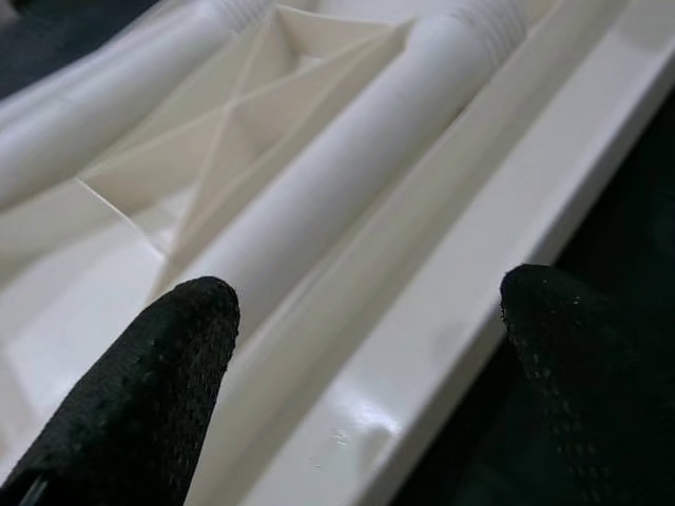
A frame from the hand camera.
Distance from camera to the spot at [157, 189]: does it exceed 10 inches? Nope.
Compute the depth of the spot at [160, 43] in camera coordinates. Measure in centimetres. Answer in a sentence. The spot at [160, 43] appears at a camera distance of 24.7 centimetres.
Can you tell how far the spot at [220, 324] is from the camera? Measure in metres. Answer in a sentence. From the lens, the spot at [220, 324] is about 0.091 metres away.
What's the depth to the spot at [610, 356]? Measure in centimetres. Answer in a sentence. From where the picture was taken, the spot at [610, 356] is about 6.6 centimetres away.
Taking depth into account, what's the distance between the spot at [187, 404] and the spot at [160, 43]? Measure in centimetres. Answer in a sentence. The segment joining the spot at [187, 404] and the spot at [160, 43] has a length of 24.2 centimetres.
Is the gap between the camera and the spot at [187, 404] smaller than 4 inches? Yep.
